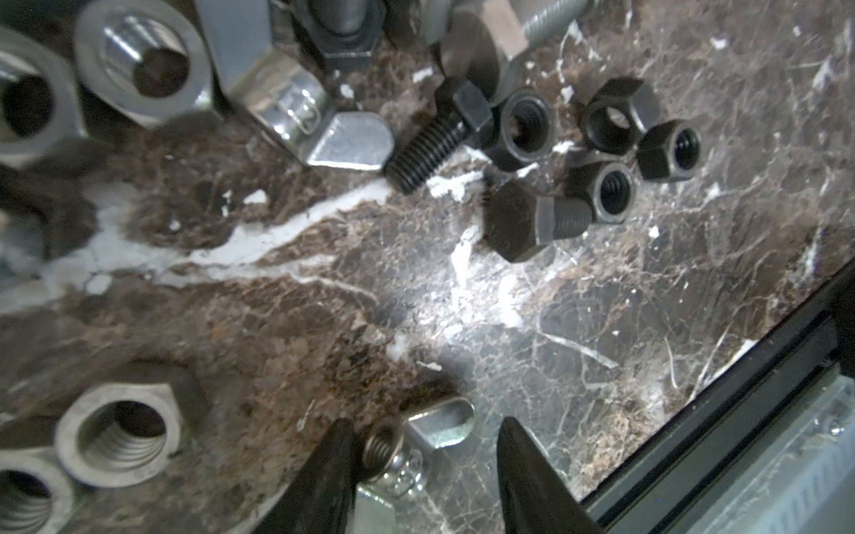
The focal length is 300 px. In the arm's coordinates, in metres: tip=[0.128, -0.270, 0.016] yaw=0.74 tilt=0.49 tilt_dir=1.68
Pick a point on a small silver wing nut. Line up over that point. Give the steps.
Small silver wing nut: pixel (384, 446)
Spot straight below the gripper: (422, 439)
Offset right in the image ≈ -0.011 m
Offset up in the image ≈ -0.001 m
Image right, in the arm's axes = (cos(yaw), sin(yaw)) = (cos(0.74), sin(0.74)) = (0.738, 0.674)
Image up, in the arm's axes = (-sin(yaw), cos(yaw)) = (-0.674, 0.738)
Move = offset right × image right + offset up × image up = -0.011 × (0.738, 0.674) + (-0.001) × (-0.674, 0.738) = (-0.007, -0.008) m
Goal = tip + move = (0.128, -0.270) + (-0.007, -0.008) = (0.121, -0.278) m
Length of the move = √((-0.007)² + (-0.008)²) = 0.011 m
Already lined up (within 0.02 m)? 0.011 < 0.02, so yes
